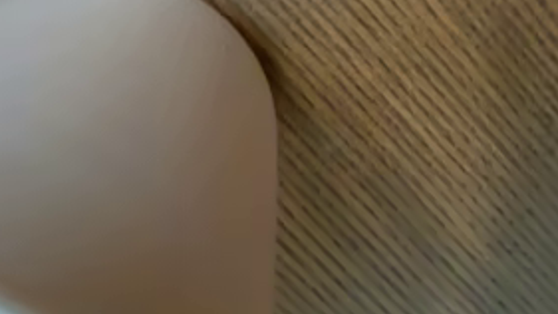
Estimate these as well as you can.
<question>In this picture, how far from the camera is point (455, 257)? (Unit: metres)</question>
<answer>0.136</answer>
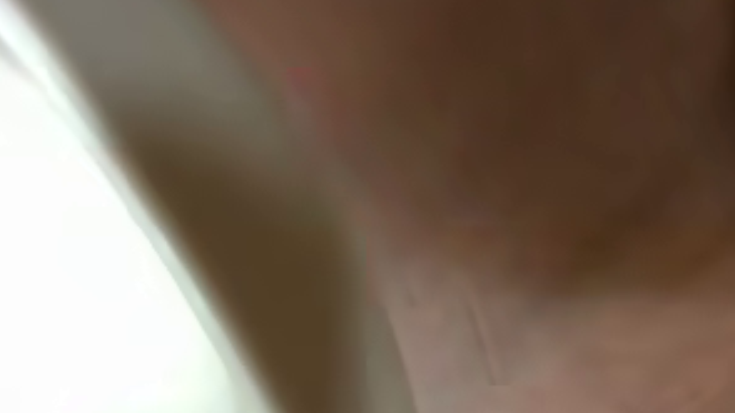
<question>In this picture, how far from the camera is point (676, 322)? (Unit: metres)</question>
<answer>0.249</answer>
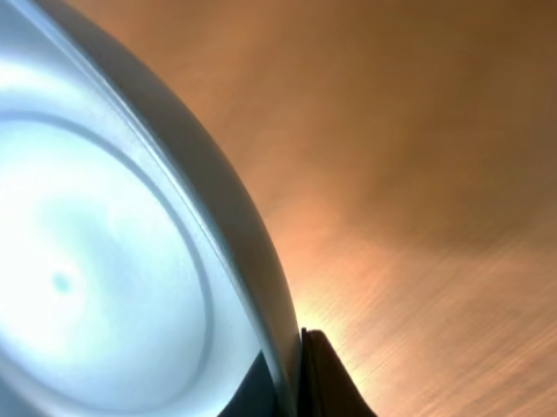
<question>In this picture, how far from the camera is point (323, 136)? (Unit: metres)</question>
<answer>0.265</answer>
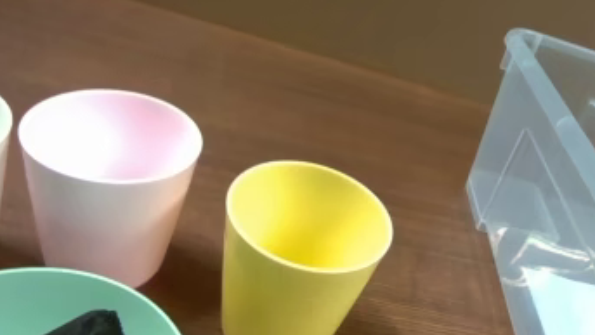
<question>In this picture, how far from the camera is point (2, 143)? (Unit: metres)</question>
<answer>0.261</answer>
